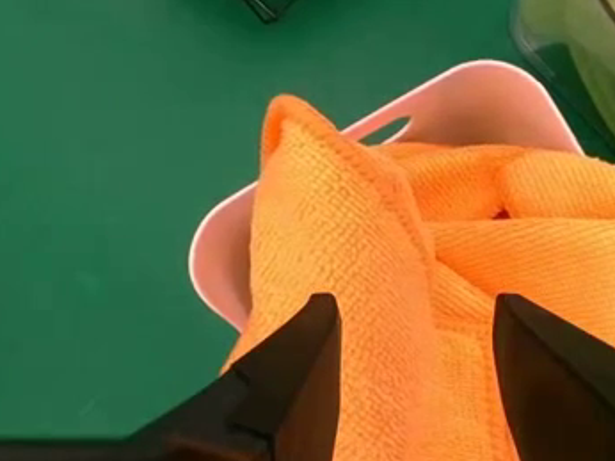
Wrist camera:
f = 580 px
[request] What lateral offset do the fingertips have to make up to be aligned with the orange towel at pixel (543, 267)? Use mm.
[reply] right: 43 millimetres
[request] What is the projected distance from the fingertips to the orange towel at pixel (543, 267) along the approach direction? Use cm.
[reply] 6.1 centimetres
